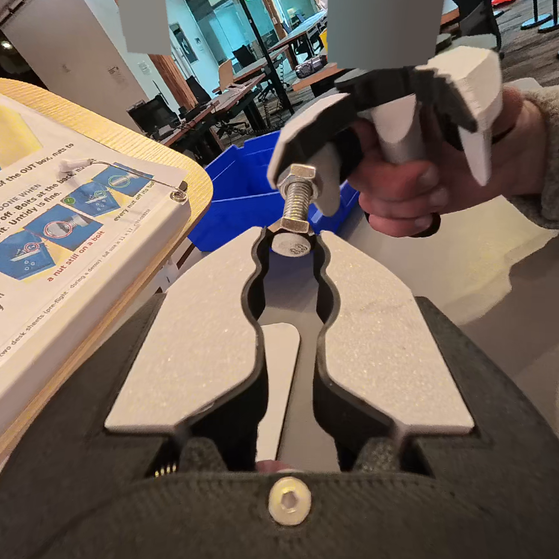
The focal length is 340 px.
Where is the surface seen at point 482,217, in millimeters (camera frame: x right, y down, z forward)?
(215, -67, 349)

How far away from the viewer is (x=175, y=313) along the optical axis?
0.089 metres

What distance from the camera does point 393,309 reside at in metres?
0.088

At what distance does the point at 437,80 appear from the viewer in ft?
0.447

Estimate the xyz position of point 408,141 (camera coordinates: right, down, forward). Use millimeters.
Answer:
(84, -89, 213)

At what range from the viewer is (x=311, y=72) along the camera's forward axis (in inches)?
64.33

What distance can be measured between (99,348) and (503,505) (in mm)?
81

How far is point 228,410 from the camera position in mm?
69

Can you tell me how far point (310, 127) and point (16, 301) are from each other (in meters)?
0.187

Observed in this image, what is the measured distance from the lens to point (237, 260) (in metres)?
0.108

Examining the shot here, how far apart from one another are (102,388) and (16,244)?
201 mm

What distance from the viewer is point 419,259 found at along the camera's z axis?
349mm

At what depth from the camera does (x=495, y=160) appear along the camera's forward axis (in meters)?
0.228

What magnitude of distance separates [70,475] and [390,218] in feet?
0.734

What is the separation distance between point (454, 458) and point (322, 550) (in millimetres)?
27

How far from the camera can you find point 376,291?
94mm

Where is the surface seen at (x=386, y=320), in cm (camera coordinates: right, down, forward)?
(2.7, 1.0, 8.4)
